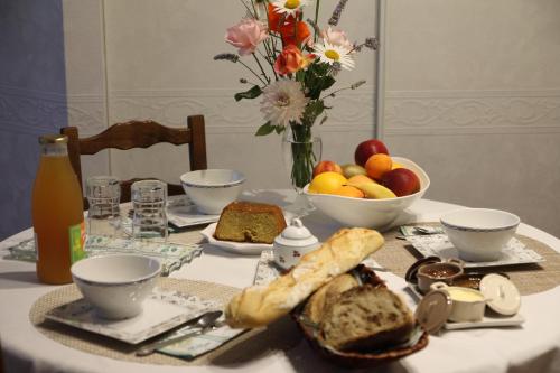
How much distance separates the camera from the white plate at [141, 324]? 181.3 centimeters.
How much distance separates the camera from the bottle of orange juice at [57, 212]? 200.1 centimeters.
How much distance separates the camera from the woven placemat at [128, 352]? 175.2 centimeters.
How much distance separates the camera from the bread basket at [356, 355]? 162.1 centimeters.
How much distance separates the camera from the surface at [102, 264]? 187.8 centimeters.
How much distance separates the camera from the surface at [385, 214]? 233.8 centimeters.
